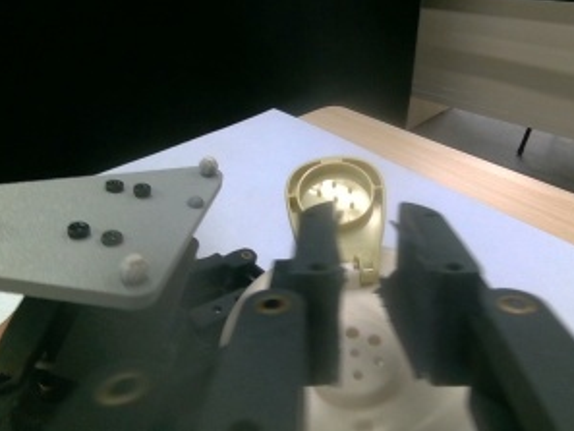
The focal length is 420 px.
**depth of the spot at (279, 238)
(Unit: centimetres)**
33.9 cm.

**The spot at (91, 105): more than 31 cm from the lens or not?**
Yes.

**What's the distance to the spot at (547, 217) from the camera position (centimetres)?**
35.4 cm, roughly.

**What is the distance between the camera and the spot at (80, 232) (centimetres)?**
Around 9.4 cm.

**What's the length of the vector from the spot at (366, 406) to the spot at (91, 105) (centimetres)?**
They're about 74.2 cm apart.

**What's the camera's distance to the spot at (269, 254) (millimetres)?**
It's 326 mm away.

